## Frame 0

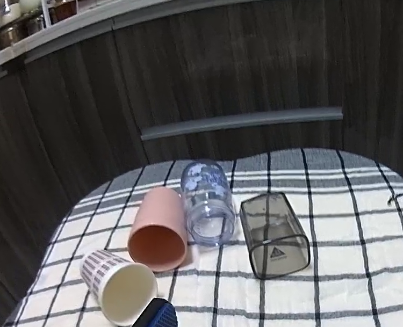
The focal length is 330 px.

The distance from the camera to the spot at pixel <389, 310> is 0.272m.
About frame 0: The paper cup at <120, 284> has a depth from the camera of 0.340m.
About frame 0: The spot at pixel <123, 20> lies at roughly 0.842m from the camera.
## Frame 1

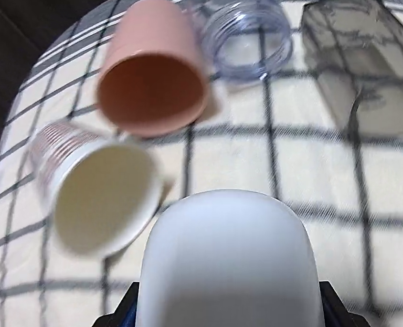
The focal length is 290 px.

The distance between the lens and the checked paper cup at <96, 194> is 0.161m.
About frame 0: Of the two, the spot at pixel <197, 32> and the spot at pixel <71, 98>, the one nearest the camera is the spot at pixel <197, 32>.
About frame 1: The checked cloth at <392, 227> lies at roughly 0.140m from the camera.
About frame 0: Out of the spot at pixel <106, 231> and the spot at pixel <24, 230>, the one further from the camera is the spot at pixel <24, 230>.
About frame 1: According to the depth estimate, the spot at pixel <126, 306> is 0.089m from the camera.
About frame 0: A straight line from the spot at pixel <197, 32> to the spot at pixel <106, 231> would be 0.558m long.
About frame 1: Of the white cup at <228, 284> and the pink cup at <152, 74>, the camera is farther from the pink cup.
